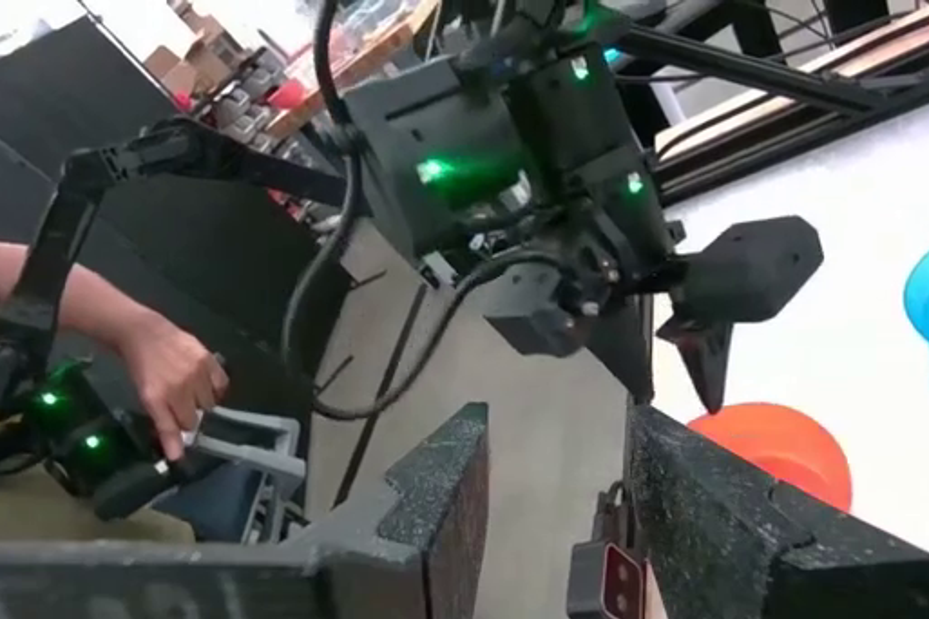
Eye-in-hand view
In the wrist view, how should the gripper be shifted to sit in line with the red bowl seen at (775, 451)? 15.8 cm right; 14.4 cm down.
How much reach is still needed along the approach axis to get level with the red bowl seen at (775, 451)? About 22.3 cm.
